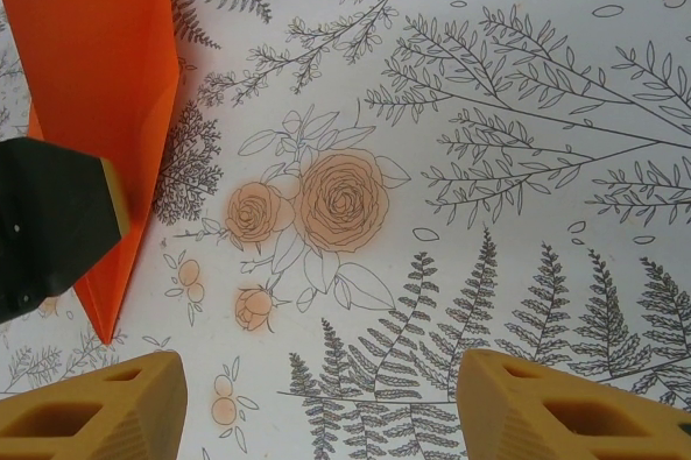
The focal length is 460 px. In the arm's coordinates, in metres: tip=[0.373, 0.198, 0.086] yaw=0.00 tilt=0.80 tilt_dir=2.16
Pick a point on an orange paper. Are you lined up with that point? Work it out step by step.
Orange paper: at (86, 1)
Spot straight below the gripper: (426, 342)
Gap right in the picture: about -0.137 m
Gap up in the picture: about 0.148 m
Picture right, in the arm's axes = (cos(yaw), sin(yaw)) = (cos(0.00), sin(0.00)) = (1.000, 0.000)
Picture up, in the arm's axes = (-sin(yaw), cos(yaw)) = (0.000, 1.000)
Move = gap right * picture right + gap up * picture up = -0.137 * (1.000, 0.000) + 0.148 * (0.000, 1.000) = (-0.137, 0.148) m
New position = tip + move = (0.373, 0.198) + (-0.137, 0.148) = (0.236, 0.346) m
Length of the move = sqrt((-0.137)^2 + 0.148^2) = 0.202 m
Lined up (within 0.02 m)? 0.202 >= 0.02, so no
